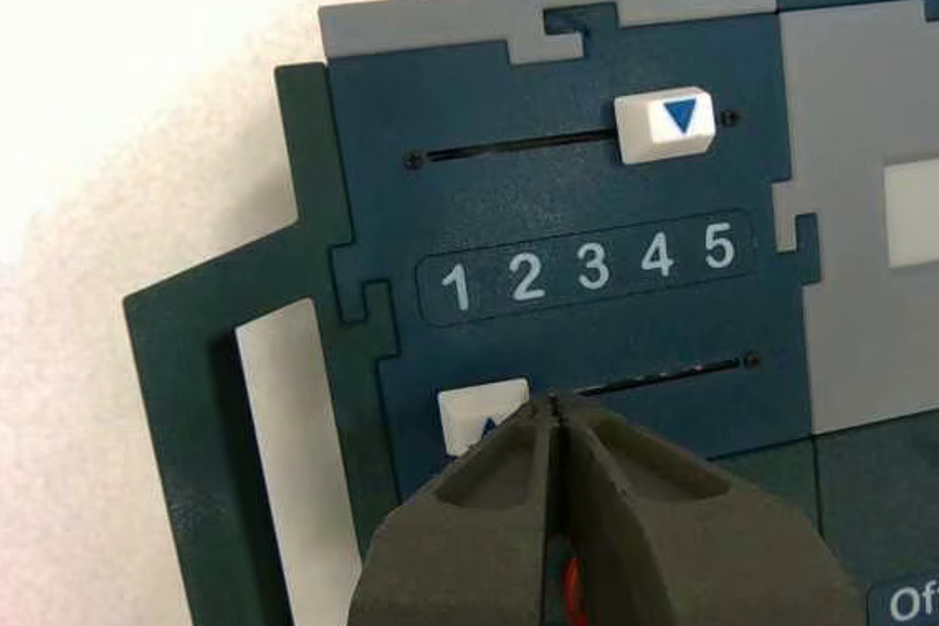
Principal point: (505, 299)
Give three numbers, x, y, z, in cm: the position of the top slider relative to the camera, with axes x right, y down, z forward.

[3.1, -3.5, 13.9]

